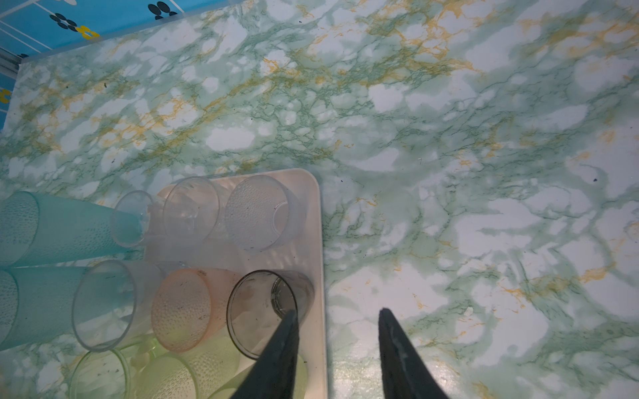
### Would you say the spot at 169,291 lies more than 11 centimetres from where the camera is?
Yes

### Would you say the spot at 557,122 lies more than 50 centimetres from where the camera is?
No

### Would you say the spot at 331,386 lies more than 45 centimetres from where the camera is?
No

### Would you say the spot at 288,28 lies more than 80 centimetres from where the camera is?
No

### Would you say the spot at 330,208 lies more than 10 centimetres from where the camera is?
Yes

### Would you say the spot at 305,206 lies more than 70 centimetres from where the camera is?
No

